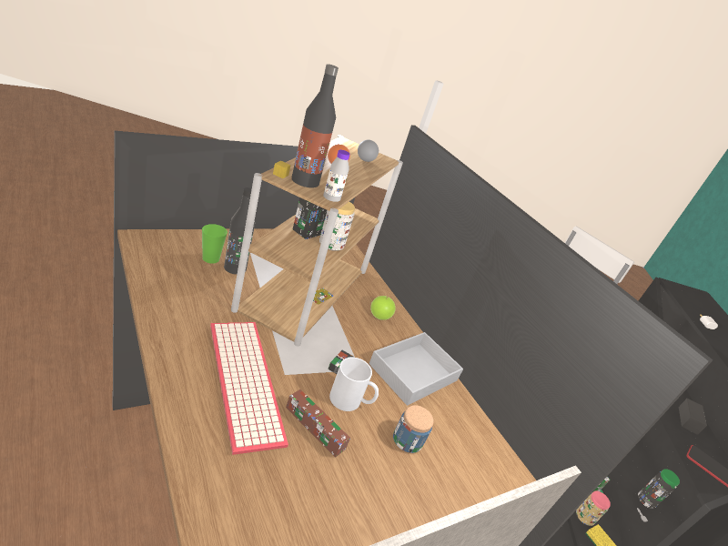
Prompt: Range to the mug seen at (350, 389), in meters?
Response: Close to 1.29 m.

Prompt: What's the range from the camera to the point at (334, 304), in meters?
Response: About 1.70 m.

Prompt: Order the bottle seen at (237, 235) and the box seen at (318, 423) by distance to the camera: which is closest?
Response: The box, I think.

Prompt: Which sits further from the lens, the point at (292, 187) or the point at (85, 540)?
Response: The point at (85, 540) is deeper.

